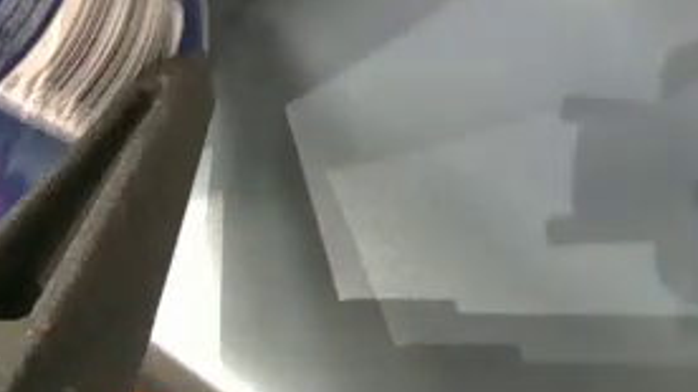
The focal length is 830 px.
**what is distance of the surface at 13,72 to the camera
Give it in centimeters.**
11.0 centimeters.

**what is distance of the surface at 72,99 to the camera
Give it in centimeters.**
12.2 centimeters.

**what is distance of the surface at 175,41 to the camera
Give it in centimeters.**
13.9 centimeters.

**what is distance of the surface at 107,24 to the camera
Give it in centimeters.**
12.0 centimeters.

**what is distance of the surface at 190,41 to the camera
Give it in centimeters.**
14.5 centimeters.

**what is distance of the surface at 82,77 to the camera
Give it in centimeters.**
12.1 centimeters.

